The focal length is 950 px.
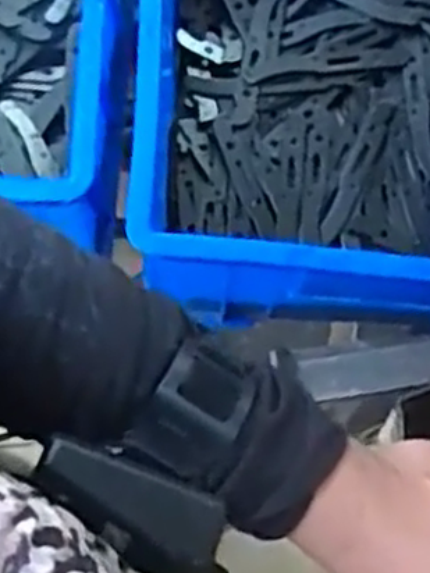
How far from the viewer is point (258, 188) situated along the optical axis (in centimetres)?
67.3

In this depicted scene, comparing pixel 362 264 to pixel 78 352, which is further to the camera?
pixel 362 264

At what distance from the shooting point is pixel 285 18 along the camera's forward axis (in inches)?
27.91

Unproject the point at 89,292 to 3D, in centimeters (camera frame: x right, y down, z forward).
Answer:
(-4.6, 0.2, 34.8)

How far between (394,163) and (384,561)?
366 millimetres

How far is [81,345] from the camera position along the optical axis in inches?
13.50

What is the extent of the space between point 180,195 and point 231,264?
0.460 ft

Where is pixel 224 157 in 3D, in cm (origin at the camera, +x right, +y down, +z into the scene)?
(0.7, -9.2, 67.6)

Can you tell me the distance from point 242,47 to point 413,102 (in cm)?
13.2

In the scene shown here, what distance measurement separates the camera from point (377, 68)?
69.8cm

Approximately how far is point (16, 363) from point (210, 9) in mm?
458

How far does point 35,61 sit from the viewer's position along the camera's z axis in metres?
0.71

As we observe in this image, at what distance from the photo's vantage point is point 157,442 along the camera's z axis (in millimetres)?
354

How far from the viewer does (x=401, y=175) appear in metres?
0.67

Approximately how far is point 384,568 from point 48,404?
0.15 m

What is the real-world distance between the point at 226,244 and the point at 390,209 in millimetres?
170

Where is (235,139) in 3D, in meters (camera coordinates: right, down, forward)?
(0.015, -0.106, 0.681)

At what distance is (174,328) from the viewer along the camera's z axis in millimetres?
363

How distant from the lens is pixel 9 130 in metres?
0.68

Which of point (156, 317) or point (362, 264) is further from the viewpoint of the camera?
point (362, 264)
